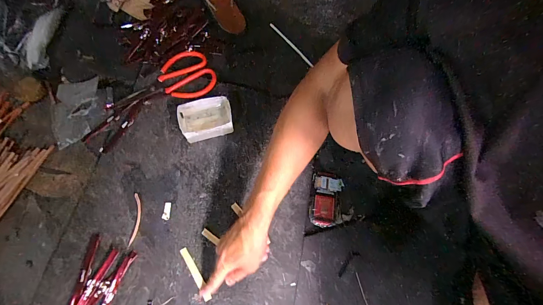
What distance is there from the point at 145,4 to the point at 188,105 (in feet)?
0.996

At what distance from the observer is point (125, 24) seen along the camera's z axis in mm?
657

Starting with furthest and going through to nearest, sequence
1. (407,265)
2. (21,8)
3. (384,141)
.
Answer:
(21,8)
(407,265)
(384,141)

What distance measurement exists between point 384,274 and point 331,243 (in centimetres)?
11.0

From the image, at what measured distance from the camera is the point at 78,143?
561mm

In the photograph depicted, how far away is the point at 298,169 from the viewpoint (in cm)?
43.1

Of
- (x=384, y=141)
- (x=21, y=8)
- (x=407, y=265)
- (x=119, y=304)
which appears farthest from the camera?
(x=21, y=8)

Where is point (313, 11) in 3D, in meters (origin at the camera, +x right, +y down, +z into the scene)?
(0.113, -0.379, 0.746)

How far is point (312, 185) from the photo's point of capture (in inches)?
22.75

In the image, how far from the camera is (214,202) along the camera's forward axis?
0.536m

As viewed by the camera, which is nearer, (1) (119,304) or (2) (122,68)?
(1) (119,304)

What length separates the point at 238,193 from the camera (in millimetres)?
542

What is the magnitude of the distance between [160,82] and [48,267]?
1.290 ft

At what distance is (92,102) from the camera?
1.895ft

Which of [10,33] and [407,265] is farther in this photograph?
[10,33]

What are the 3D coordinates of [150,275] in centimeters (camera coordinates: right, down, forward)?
(-21.2, 21.6, 48.7)

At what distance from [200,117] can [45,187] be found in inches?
12.58

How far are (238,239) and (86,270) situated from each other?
0.278 meters

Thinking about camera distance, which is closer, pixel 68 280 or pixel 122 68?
pixel 68 280

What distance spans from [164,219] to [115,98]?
10.80 inches

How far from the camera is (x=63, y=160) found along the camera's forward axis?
55.5 centimetres

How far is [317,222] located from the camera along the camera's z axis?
0.552m

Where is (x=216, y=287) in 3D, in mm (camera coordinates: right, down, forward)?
(-94, 234, 478)
